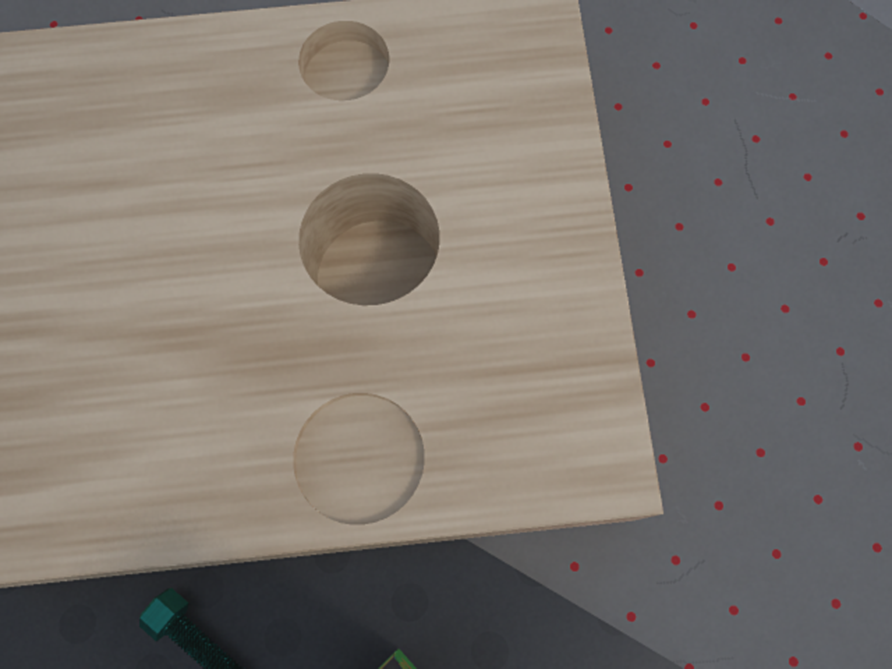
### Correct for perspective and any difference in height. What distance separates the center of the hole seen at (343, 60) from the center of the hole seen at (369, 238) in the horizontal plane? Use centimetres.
Roughly 6.1 cm

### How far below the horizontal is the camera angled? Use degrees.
Roughly 75 deg

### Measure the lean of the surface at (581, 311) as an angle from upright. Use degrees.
Roughly 90 deg

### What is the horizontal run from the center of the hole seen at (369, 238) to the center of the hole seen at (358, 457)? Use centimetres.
Roughly 6.5 cm

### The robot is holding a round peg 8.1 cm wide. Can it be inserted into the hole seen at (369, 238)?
No

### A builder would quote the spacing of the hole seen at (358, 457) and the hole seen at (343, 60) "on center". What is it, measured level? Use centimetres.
Roughly 12.6 cm

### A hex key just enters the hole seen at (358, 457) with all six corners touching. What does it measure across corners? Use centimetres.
Roughly 3.7 cm

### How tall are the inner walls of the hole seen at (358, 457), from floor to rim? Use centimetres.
Roughly 0.4 cm

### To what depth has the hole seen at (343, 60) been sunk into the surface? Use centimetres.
Roughly 1.1 cm

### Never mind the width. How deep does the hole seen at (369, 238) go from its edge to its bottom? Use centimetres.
Roughly 3.7 cm

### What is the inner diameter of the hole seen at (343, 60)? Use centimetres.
Roughly 2.9 cm

